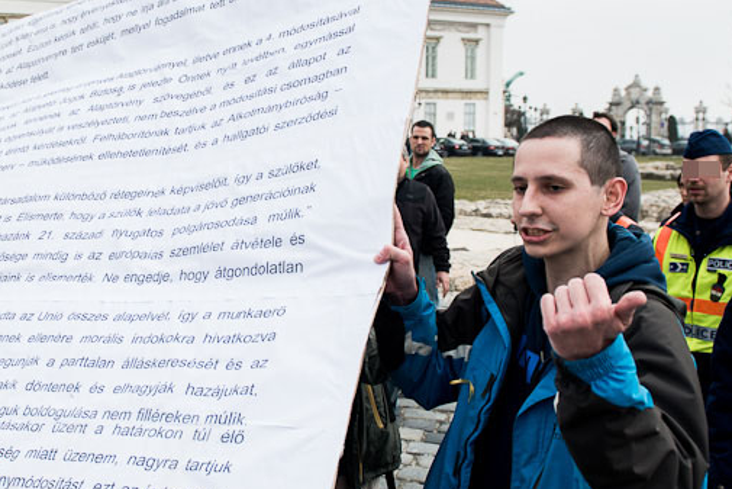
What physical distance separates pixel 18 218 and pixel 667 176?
28.5m

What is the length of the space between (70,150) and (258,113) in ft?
1.67

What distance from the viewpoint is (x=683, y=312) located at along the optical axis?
76.5 inches

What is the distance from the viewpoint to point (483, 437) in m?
2.01

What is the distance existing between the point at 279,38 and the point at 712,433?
6.44ft

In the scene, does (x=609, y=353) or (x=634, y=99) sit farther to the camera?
(x=634, y=99)

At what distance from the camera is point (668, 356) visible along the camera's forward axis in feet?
5.75

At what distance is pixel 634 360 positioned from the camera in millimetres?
1714

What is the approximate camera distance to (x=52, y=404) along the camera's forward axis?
4.73 ft

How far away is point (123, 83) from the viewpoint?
1922 mm

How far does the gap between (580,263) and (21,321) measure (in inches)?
47.5

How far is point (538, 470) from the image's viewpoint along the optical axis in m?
1.81

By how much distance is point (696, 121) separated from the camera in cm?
5863

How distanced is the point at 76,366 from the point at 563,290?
87cm

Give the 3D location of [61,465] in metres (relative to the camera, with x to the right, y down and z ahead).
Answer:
(-0.49, 0.36, 1.35)

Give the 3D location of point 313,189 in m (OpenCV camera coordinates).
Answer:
(-0.09, -0.09, 1.48)

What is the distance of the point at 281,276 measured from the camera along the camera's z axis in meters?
1.42

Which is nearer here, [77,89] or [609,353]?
[609,353]

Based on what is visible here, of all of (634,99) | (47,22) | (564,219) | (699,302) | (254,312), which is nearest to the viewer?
(254,312)

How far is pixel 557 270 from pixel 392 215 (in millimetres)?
740

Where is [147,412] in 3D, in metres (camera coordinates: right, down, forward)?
(-0.35, 0.27, 1.36)

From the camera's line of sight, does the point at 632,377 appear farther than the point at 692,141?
No

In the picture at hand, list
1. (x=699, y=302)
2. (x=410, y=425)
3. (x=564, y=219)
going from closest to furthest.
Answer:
1. (x=564, y=219)
2. (x=699, y=302)
3. (x=410, y=425)
